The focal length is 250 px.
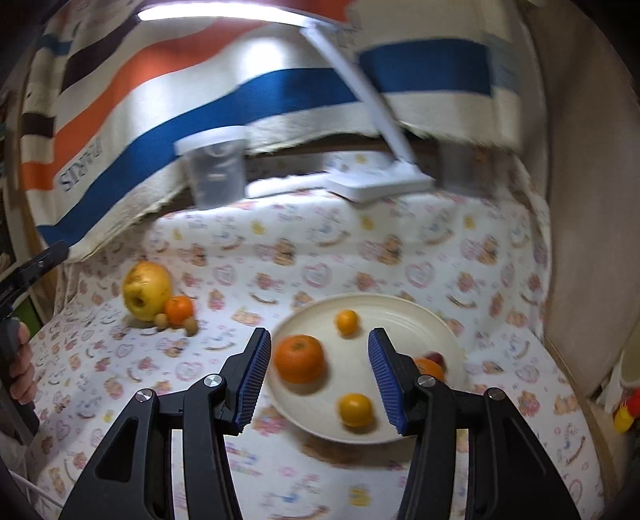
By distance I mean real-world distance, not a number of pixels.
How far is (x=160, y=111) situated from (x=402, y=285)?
0.419 meters

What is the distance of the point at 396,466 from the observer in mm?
135

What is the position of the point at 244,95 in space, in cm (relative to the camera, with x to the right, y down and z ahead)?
(-10.4, -24.0, 26.3)

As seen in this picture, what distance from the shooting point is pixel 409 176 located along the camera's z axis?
0.276m

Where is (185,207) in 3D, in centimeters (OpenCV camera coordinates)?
(-22.2, -10.3, 35.3)

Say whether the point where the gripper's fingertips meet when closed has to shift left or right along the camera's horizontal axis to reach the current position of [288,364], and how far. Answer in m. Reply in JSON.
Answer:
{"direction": "left", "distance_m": 0.029}

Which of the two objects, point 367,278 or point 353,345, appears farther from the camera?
point 367,278

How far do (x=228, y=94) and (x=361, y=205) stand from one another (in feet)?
0.882

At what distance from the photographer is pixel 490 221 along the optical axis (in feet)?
0.827

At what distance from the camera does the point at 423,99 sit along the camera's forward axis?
0.196 metres

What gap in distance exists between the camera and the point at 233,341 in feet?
0.924

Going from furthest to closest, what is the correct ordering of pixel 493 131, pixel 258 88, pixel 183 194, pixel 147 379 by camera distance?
1. pixel 183 194
2. pixel 258 88
3. pixel 147 379
4. pixel 493 131

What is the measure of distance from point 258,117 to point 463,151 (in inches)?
10.52

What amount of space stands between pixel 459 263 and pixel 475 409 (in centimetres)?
24.8

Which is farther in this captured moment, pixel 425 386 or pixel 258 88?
pixel 258 88

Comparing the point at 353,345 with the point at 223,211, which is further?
the point at 223,211

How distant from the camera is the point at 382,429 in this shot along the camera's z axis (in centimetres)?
16.3

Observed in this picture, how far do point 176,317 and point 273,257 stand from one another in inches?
6.51

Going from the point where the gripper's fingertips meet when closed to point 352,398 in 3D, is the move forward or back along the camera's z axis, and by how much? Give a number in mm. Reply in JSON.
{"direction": "forward", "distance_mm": 42}

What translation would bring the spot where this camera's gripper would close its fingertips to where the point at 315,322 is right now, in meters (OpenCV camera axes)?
(-0.006, 0.027, 0.159)

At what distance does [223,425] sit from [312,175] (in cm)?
32.1

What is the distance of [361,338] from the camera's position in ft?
0.864

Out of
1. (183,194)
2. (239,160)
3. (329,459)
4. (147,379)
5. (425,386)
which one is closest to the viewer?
(425,386)

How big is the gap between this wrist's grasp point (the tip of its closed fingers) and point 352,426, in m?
0.096

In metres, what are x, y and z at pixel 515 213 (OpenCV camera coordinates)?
(0.262, -0.075, 0.246)

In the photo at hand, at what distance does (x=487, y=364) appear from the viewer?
0.227 m

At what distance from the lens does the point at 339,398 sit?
19.9 cm
